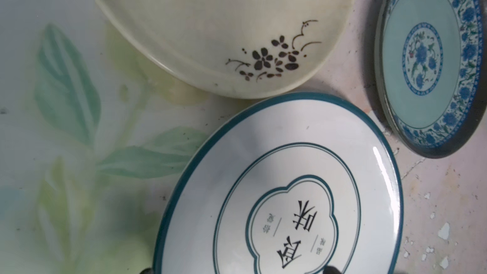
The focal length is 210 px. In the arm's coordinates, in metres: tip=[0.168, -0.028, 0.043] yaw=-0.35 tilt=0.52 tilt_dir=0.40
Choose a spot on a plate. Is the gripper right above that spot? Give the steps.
Plate: pixel (286, 201)
Where the gripper would land: (217, 235)
Gap right in the picture ≈ 0.049 m
Gap up in the picture ≈ 0.012 m
Picture right, in the arm's axes = (cos(yaw), sin(yaw)) = (cos(-0.35), sin(-0.35)) = (0.939, -0.343)
Picture up, in the arm's axes = (-sin(yaw), cos(yaw)) = (0.343, 0.939)
Move = gap right × picture right + gap up × picture up = 0.049 × (0.939, -0.343) + 0.012 × (0.343, 0.939) = (0.050, -0.006) m
Goal = tip + move = (0.168, -0.028) + (0.050, -0.006) = (0.218, -0.034) m
Distance to move = √(0.050² + (-0.006)²) = 0.050 m
Lined up (within 0.02 m)? 0.050 ≥ 0.02, so no
